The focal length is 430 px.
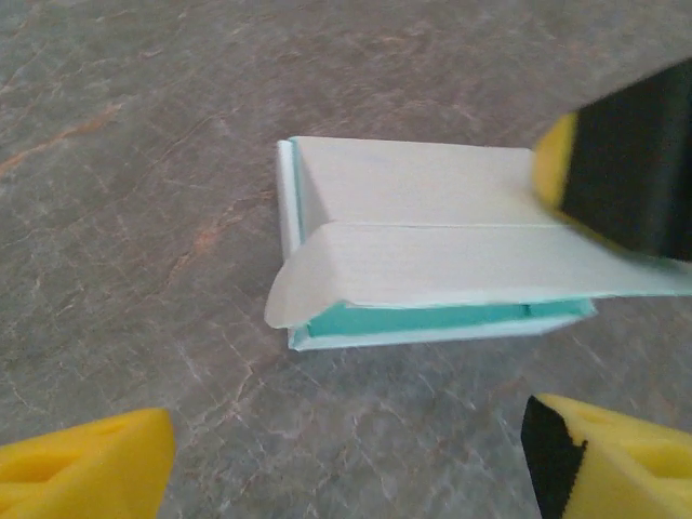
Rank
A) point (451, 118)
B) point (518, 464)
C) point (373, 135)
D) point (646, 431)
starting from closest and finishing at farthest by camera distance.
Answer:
point (646, 431)
point (518, 464)
point (373, 135)
point (451, 118)

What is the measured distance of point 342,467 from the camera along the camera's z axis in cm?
20.1

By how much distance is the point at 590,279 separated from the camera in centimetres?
13.7

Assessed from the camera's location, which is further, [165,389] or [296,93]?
[296,93]

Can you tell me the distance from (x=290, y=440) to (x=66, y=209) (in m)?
0.167

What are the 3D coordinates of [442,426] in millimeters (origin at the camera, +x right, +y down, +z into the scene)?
(52, 85, 218)

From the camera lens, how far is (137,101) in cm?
26.0

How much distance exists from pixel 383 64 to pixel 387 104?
0.039 metres

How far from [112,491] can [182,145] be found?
0.720 feet

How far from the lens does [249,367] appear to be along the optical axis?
0.211 m

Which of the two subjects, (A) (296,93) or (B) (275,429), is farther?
(A) (296,93)

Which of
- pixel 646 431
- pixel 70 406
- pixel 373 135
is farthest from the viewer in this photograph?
pixel 373 135

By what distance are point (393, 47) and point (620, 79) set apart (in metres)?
0.210

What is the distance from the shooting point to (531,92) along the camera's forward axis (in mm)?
339

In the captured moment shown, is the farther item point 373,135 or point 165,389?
point 373,135

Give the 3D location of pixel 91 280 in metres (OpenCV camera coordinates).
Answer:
(-0.125, 0.010, 0.212)

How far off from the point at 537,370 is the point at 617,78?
0.290 meters

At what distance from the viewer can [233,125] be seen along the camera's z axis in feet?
0.876

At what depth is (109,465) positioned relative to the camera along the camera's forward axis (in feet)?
0.232

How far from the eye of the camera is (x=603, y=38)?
392mm

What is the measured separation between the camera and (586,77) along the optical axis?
0.363 metres

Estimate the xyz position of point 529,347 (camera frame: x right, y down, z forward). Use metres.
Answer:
(0.110, 0.051, 0.246)

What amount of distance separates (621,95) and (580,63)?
28.4 centimetres
